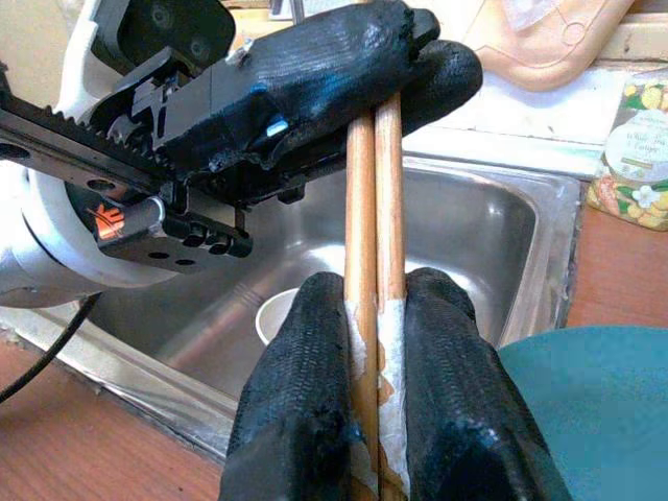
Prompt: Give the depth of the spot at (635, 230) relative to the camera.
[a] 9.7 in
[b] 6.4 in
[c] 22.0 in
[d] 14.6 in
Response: [d] 14.6 in

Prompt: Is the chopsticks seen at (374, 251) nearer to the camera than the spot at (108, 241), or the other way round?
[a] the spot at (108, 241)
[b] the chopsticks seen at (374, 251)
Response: [b] the chopsticks seen at (374, 251)

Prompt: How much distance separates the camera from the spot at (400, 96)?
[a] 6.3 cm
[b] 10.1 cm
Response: [b] 10.1 cm

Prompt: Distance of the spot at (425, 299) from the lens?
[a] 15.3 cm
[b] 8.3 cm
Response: [b] 8.3 cm

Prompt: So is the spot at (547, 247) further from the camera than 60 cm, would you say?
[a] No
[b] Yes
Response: [a] No

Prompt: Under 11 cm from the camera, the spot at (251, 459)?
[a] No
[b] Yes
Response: [b] Yes

